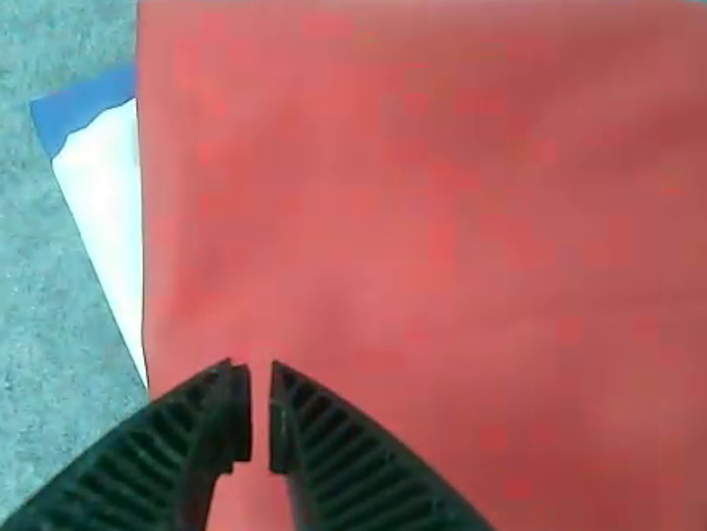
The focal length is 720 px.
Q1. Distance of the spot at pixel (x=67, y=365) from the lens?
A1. approximately 23 cm

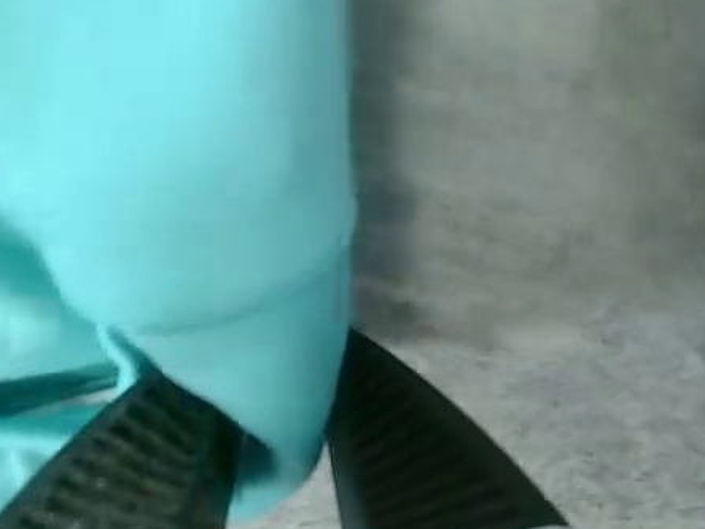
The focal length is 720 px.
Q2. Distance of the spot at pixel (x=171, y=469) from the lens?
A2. approximately 9 cm

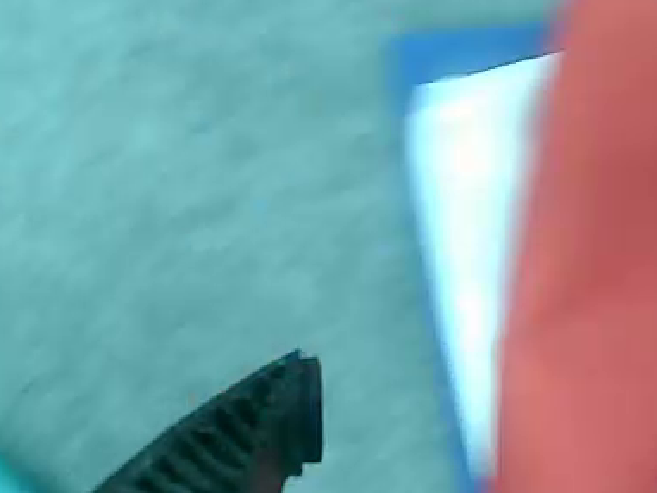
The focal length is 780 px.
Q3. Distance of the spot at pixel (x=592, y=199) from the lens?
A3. approximately 18 cm

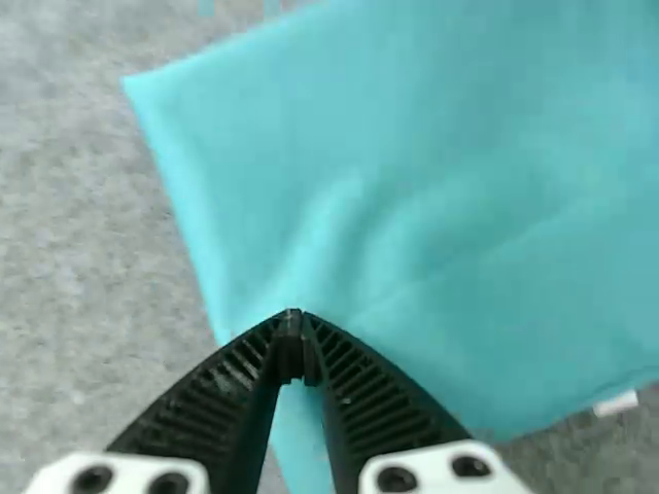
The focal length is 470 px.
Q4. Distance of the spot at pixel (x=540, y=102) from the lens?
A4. approximately 16 cm

